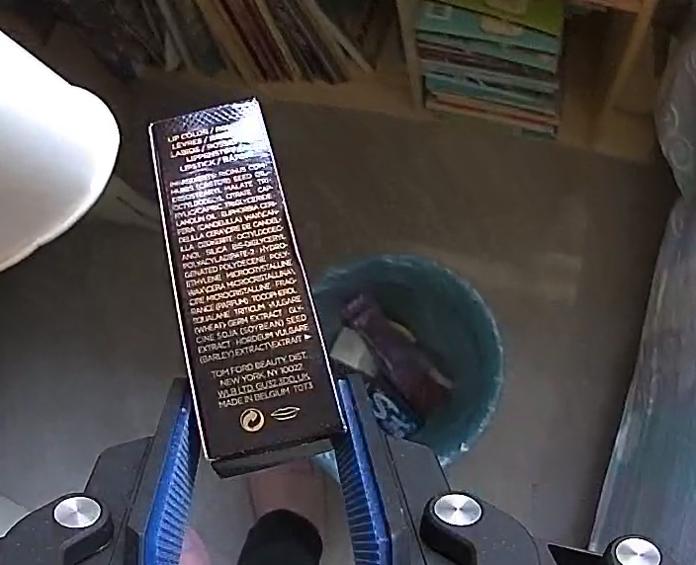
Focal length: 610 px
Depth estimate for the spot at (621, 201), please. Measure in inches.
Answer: approximately 35.3 inches
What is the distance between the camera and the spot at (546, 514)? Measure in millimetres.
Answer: approximately 811 millimetres
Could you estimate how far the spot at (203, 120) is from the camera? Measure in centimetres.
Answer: approximately 12.6 centimetres
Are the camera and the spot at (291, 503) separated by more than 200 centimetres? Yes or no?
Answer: no
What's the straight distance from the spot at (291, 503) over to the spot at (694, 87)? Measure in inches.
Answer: approximately 30.2 inches
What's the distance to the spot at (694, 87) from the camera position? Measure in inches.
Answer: approximately 24.5 inches
